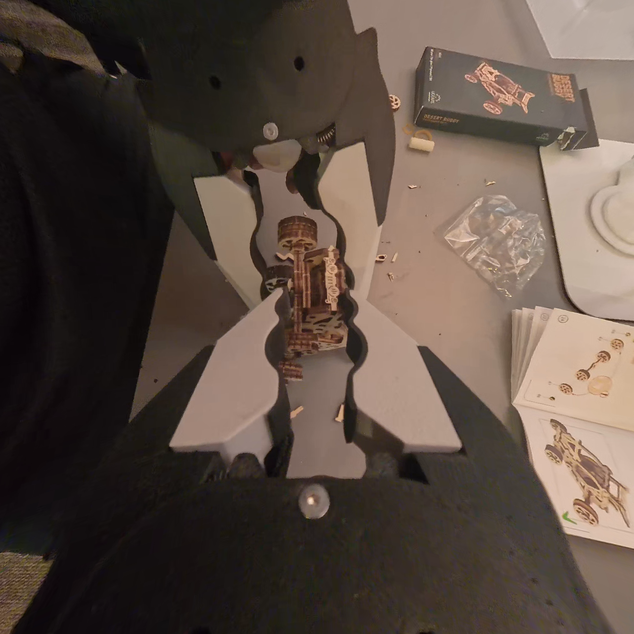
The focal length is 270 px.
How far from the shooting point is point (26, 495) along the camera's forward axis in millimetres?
193

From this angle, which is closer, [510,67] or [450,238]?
[450,238]

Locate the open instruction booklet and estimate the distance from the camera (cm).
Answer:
(576, 411), 23.0 cm

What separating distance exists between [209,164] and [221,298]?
0.137 metres

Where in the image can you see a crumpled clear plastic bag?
[494, 240]

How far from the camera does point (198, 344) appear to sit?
0.224 metres

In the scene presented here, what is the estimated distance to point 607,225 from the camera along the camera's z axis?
0.282 metres

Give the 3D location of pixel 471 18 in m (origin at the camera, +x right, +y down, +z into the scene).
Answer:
(0.210, -0.407, 0.363)

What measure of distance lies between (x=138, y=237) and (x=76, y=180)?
5.5cm

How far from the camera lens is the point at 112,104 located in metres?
0.273

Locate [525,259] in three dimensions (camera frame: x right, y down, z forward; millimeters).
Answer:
(199, -55, 254)

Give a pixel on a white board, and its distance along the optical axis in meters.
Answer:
(566,223), 0.284 meters

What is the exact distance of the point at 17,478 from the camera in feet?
0.593

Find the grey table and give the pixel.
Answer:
[446,274]

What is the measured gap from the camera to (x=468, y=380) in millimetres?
236

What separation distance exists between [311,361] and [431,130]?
29.8cm

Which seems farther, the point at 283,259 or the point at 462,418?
the point at 283,259

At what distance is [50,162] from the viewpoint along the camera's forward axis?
17.6 cm

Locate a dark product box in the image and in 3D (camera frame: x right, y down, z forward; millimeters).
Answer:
[497,99], at (198, -238, 292)

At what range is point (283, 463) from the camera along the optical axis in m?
0.203

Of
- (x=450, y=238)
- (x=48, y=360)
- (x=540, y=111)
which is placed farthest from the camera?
(x=540, y=111)

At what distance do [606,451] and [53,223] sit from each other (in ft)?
1.446
